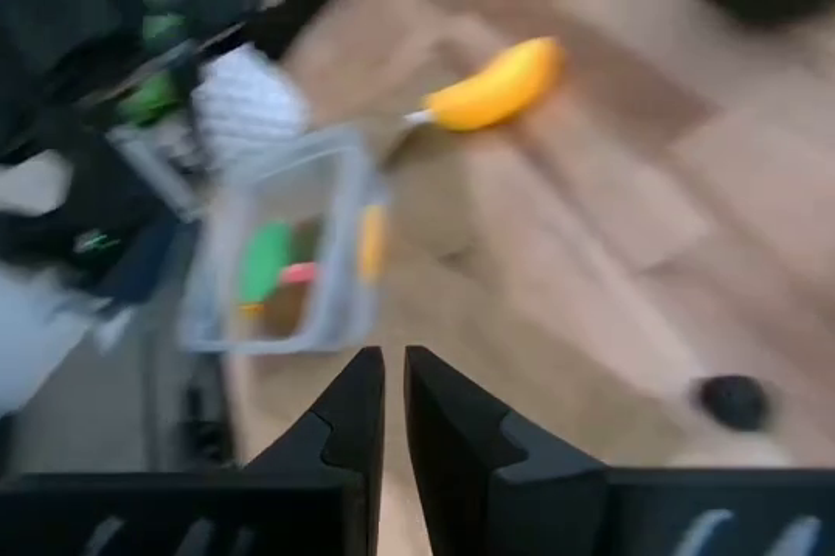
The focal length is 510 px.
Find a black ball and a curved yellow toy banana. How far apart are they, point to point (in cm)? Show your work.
Black ball: at (733, 396), depth ≈ 20.0 cm
Curved yellow toy banana: at (491, 95), depth ≈ 33.6 cm
Offset in the image plane ≈ 18.1 cm
Depth offset = 33.6 - 20.0 = 13.6 cm
Distance = √(offset in the image plane² + depth offset²) = √(18.1² + 13.6²) = 22.6 cm
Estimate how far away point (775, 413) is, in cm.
20.4
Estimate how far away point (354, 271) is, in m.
0.357
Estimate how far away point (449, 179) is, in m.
0.364
